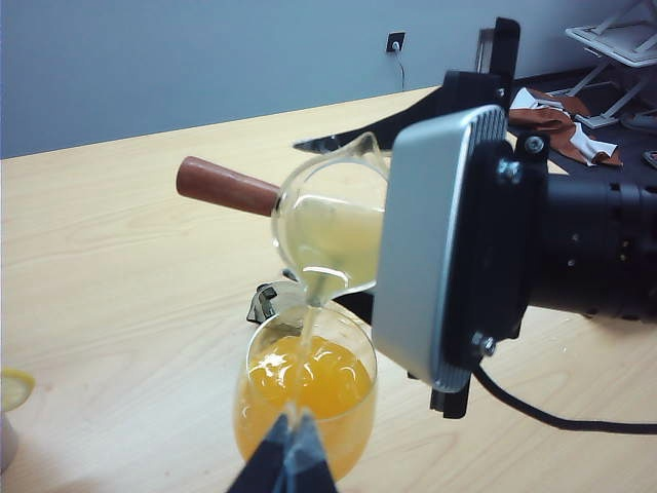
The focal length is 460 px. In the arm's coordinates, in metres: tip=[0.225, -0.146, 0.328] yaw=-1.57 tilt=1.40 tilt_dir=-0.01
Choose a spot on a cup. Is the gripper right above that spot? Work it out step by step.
Cup: pixel (332, 221)
Where the gripper would land: below the image
Offset right in the image ~ 0.008 m
Offset up in the image ~ 0.110 m
Image right, in the arm's axes = (cos(yaw), sin(yaw)) = (cos(-1.57), sin(-1.57)) = (0.001, -1.000)
Image up, in the arm's axes = (-sin(yaw), cos(yaw)) = (1.000, 0.001)
Move = offset right * image right + offset up * image up = 0.008 * (0.001, -1.000) + 0.110 * (1.000, 0.001) = (0.110, -0.008) m
Target = tip + move = (0.225, -0.146) + (0.110, -0.008) = (0.335, -0.154) m
Distance to move = sqrt(0.110**2 + (-0.008)**2) = 0.110 m
Lined up (within 0.02 m)? 0.110 >= 0.02, so no
